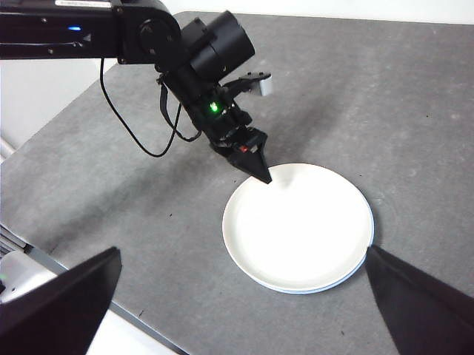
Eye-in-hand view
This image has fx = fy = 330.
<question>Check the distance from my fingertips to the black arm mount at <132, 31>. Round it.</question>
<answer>30 cm</answer>
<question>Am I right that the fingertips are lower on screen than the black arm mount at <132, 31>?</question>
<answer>yes</answer>
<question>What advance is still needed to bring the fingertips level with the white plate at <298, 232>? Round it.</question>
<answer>32 cm</answer>
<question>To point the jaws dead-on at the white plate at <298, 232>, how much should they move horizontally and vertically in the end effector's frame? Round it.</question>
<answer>8 cm right, 18 cm down</answer>
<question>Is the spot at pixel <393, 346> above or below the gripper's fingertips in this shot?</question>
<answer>below</answer>
